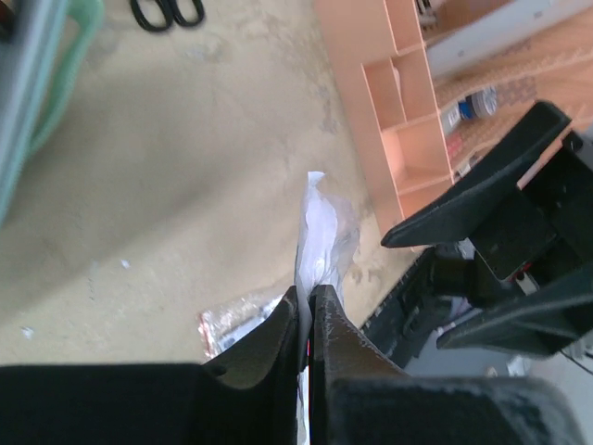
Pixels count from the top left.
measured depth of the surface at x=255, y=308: 0.392 meters
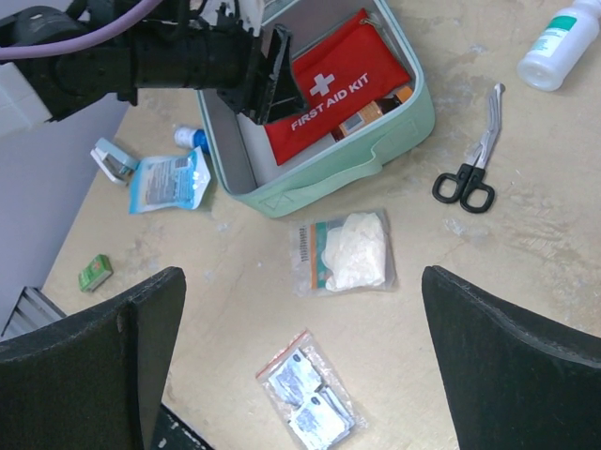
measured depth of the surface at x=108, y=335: 0.093 meters
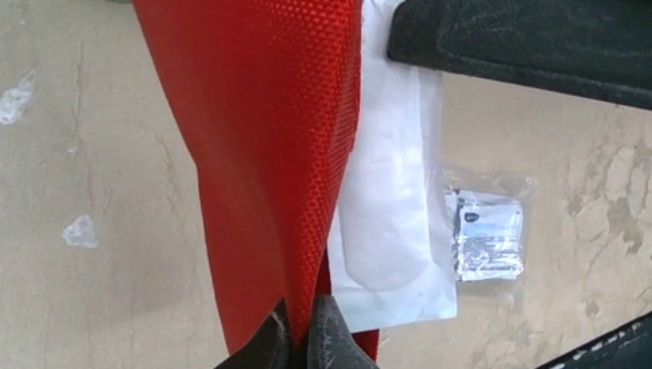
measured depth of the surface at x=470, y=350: 0.383 meters
